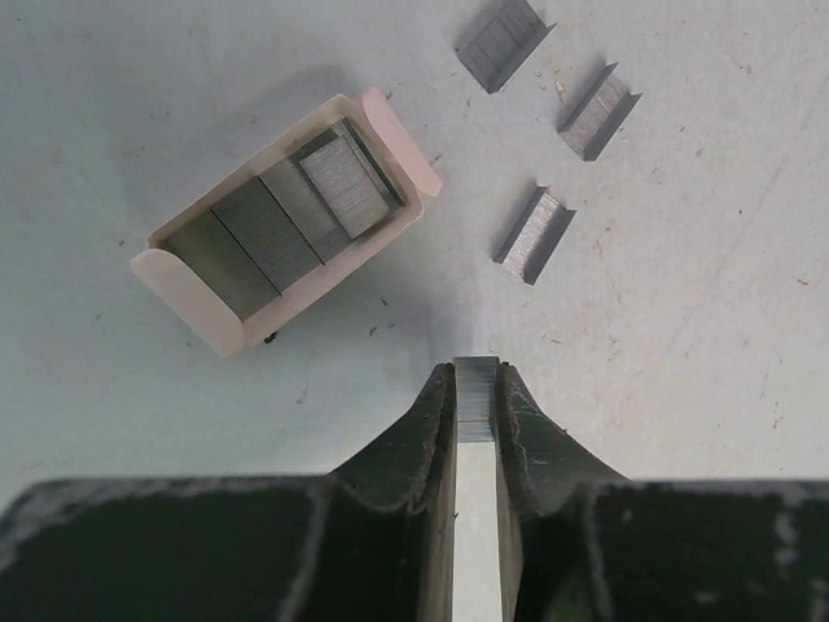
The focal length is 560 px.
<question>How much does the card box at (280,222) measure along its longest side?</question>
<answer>Approx. 6.5 cm</answer>
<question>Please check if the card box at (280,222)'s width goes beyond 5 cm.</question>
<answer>No</answer>
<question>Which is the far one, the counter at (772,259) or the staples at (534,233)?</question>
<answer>The counter</answer>
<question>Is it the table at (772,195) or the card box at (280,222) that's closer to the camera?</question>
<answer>The card box</answer>
